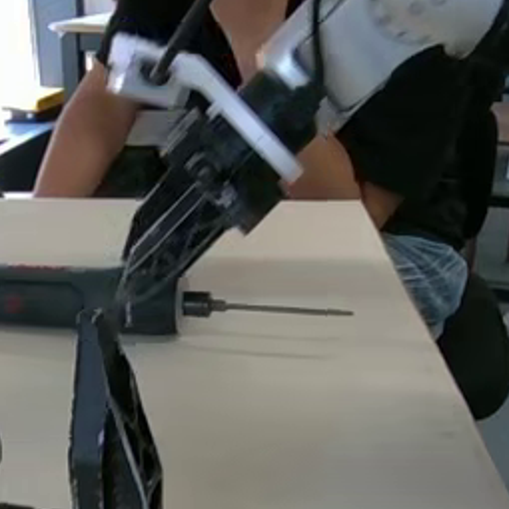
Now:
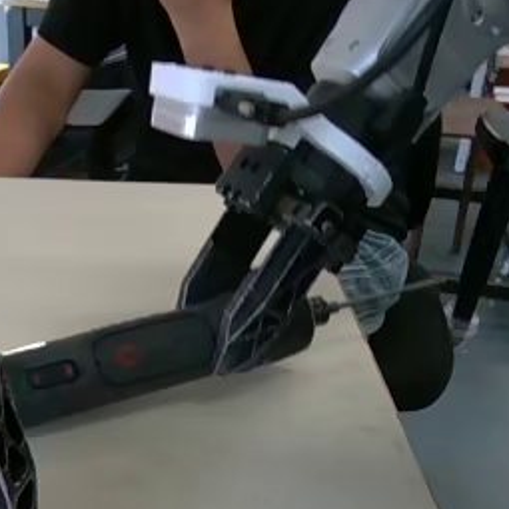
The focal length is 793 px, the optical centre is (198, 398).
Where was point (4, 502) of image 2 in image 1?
[140, 499]
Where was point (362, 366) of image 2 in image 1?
[436, 373]
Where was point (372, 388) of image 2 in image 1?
[447, 395]
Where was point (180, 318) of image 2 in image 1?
moved
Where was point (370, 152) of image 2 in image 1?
moved
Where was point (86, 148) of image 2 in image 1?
[143, 168]
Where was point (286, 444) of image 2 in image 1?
[367, 450]
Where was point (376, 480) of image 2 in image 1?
[457, 484]
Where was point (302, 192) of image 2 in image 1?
moved
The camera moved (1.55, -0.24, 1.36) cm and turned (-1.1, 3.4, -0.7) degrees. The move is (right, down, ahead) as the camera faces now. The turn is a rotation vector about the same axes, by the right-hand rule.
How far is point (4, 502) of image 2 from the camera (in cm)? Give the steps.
Match in image 1: (140, 499)
Lens distortion: small
Corrected for the turn = (140, 499) rotated by (1.1, -3.4, 0.7) degrees = (91, 483)
Shift in x = 91 - 4 = 87 px
Pixels from centre = 91 - 198 = -107 px
Depth = (focal length * move right - pixels from centre * move ahead) / shift = (793 * 1.55 - (-107) * 1.36) / 87 = (1229.15 - (-145.52)) / 87 = 1374.67 / 87 = 15.8 cm
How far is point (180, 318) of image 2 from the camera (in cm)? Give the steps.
Match in image 1: it moved, so can't triangulate
Depth: about 36.1 cm
